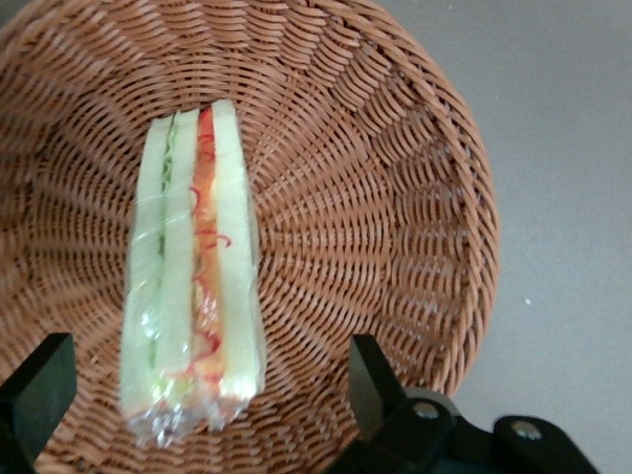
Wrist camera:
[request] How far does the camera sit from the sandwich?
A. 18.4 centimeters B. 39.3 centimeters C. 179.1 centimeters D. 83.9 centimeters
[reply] A
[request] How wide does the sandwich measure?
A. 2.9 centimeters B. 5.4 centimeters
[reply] B
